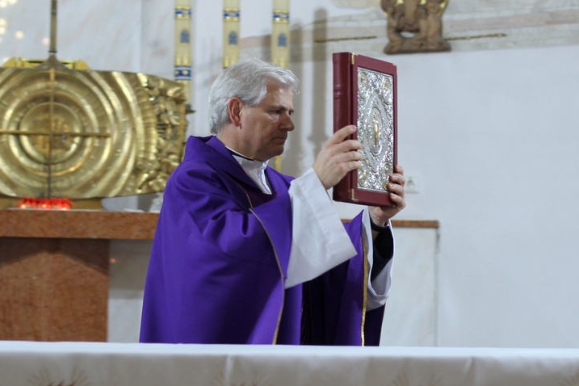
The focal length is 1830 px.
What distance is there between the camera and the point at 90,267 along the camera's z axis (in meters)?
10.7

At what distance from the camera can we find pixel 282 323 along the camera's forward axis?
222 inches

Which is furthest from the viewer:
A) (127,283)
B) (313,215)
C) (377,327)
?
(127,283)

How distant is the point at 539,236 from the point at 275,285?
268 inches

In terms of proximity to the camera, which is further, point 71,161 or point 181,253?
point 71,161

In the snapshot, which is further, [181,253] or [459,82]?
[459,82]

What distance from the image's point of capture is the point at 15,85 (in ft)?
36.6

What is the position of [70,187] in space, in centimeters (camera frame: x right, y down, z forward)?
(-133, -3, 1116)

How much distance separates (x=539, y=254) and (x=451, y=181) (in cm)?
86

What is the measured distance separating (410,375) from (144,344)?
1.70 ft

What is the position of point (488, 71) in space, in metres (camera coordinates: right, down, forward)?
(1.34, -0.81, 12.25)

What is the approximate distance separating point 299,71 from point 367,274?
748cm

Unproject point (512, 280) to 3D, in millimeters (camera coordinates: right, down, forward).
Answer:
(1460, 574, 11993)

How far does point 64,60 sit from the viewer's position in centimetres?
1185

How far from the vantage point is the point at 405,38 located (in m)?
12.7

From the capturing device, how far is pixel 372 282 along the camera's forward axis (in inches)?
241

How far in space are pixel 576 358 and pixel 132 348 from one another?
75 centimetres

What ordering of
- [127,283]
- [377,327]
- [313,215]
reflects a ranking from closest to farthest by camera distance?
[313,215]
[377,327]
[127,283]

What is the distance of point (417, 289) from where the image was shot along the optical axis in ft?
39.1

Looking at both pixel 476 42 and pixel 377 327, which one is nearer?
pixel 377 327

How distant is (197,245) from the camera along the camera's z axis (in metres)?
5.36

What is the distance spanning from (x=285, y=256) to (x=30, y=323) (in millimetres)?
5413

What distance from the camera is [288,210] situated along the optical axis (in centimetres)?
529
